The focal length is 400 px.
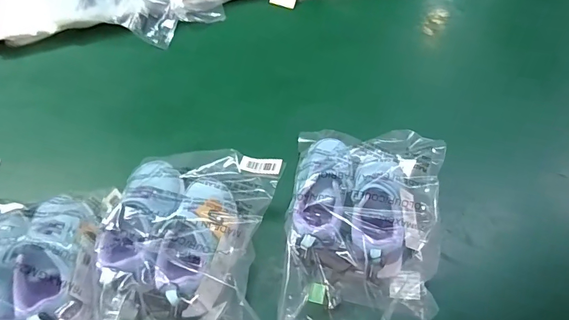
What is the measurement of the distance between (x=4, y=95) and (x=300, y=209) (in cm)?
53.8

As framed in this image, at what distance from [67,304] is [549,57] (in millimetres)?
902

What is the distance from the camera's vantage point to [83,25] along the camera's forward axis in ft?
2.60

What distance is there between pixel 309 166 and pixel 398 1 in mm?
513

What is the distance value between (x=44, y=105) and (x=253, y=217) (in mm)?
431

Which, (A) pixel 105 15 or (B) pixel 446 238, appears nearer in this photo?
(B) pixel 446 238

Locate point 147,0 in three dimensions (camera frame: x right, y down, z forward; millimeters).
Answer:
(-246, -290, 803)

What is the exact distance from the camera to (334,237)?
0.46 m

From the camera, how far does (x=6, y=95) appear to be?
71.4 cm

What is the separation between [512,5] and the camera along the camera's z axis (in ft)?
2.77

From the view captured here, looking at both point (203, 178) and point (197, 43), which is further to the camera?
point (197, 43)

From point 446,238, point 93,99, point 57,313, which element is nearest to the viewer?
point 57,313

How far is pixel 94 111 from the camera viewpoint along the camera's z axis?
694 mm

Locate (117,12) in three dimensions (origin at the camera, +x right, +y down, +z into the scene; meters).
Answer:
(-0.296, -0.264, 0.796)

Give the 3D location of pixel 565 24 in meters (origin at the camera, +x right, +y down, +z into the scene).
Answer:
(0.586, -0.282, 0.804)

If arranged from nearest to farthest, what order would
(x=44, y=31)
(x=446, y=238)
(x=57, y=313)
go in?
1. (x=57, y=313)
2. (x=446, y=238)
3. (x=44, y=31)

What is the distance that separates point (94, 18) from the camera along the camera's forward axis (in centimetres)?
78.6

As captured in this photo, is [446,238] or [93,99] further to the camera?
[93,99]

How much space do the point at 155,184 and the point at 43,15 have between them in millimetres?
466

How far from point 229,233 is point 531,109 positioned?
2.141 feet

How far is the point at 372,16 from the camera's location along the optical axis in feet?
2.75

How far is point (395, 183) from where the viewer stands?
1.588ft

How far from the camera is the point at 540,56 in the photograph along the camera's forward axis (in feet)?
2.57
